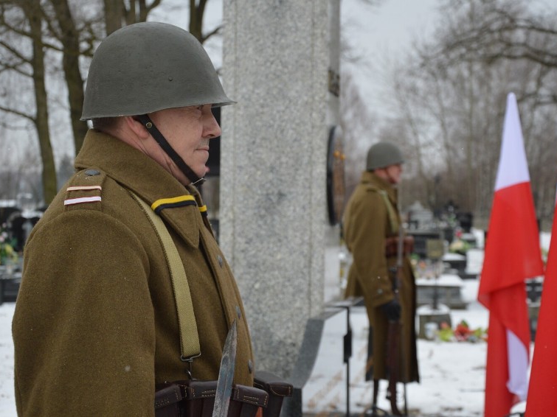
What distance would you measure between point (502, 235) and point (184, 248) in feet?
10.6

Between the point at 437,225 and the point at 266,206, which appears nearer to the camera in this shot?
the point at 266,206

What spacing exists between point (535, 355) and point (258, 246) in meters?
2.64

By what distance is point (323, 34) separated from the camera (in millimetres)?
4890

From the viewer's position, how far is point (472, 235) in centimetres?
2314

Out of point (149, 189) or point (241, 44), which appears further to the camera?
point (241, 44)

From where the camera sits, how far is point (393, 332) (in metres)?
5.59

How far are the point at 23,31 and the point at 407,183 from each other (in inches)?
1363

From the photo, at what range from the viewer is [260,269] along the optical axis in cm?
480

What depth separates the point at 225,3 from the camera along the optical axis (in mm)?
4920

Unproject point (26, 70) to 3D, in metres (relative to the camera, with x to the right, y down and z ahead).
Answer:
(-7.33, -4.02, 20.33)

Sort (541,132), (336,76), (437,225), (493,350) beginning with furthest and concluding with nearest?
(541,132)
(437,225)
(336,76)
(493,350)

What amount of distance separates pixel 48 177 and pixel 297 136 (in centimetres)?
1107

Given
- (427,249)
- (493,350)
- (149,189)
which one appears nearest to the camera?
(149,189)

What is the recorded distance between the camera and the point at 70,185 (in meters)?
1.73

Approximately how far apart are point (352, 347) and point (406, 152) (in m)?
33.8

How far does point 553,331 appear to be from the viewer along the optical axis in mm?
2348

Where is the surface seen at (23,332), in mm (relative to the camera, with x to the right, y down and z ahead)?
(-573, 279, 1571)

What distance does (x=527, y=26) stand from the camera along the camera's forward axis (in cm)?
1872

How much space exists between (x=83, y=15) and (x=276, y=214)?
1074cm

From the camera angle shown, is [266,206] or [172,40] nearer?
[172,40]

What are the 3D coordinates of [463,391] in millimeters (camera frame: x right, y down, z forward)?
(1734, 1717, 6488)

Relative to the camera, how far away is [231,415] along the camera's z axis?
181cm
